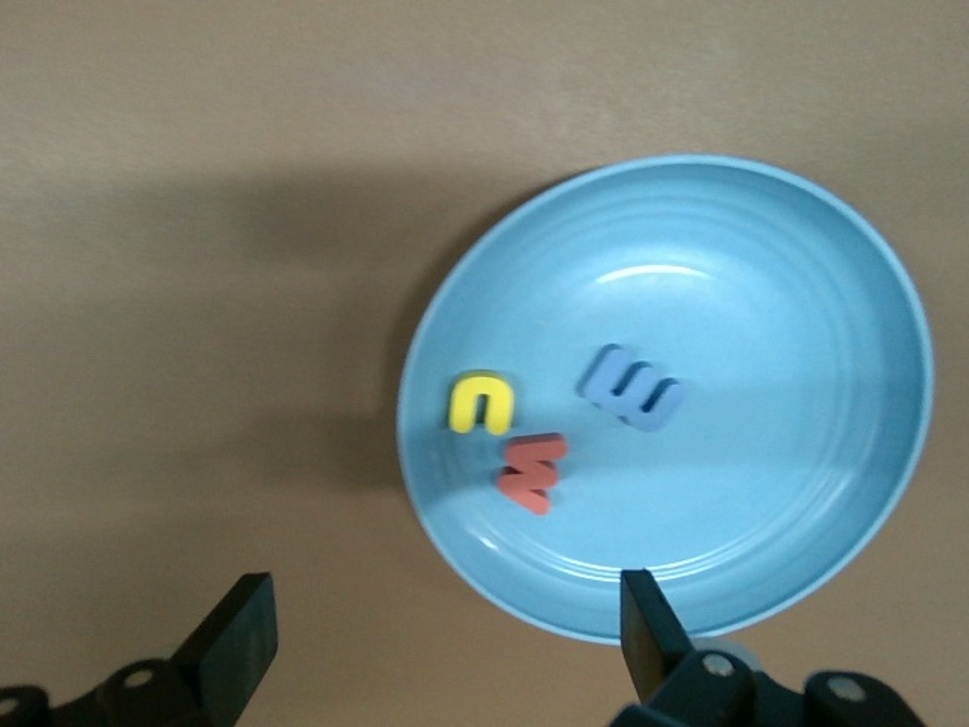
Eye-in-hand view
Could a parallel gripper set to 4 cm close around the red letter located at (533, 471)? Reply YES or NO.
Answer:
YES
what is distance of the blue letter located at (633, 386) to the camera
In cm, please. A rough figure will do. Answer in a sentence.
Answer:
Relative to the camera, the blue letter located at (633, 386) sits at a depth of 23 cm.
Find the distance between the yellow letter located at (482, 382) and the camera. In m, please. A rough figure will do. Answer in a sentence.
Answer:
The distance from the camera to the yellow letter located at (482, 382) is 0.23 m.
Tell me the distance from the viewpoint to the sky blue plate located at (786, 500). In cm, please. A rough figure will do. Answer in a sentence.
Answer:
The sky blue plate located at (786, 500) sits 25 cm from the camera.
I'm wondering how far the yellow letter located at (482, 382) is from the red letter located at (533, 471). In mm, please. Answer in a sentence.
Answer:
The distance from the red letter located at (533, 471) to the yellow letter located at (482, 382) is 45 mm.
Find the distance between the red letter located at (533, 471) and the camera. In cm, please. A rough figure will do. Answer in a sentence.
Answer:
The range from the camera to the red letter located at (533, 471) is 24 cm.
